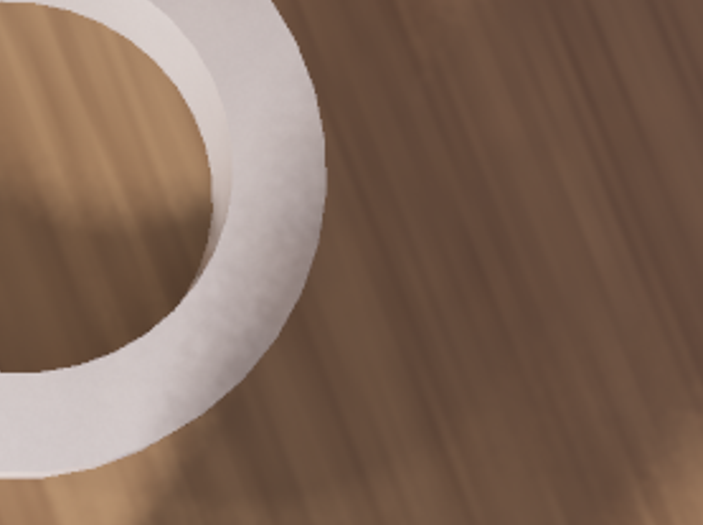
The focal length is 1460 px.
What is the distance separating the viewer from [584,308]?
0.988ft

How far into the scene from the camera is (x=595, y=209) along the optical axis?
1.003ft

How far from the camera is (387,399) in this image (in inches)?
11.32

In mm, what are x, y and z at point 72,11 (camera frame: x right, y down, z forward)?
(-55, -49, 287)

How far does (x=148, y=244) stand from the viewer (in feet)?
0.93

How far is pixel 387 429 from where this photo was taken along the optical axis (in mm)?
287

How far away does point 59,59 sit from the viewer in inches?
11.20

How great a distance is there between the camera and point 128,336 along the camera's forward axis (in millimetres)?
278

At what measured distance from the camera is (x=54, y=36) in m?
0.28

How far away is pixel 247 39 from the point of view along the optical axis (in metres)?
0.27
